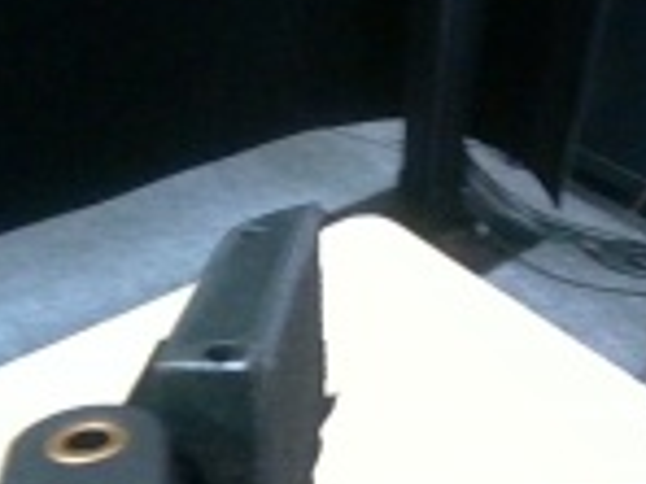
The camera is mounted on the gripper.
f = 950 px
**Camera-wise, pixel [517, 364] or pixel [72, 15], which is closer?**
pixel [517, 364]

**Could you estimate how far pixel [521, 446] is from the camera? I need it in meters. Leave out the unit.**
0.50

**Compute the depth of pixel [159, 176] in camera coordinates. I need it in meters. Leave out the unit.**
1.60

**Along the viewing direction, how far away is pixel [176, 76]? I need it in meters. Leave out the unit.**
1.52

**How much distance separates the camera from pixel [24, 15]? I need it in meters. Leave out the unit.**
1.33

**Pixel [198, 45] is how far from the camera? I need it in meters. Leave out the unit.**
1.52

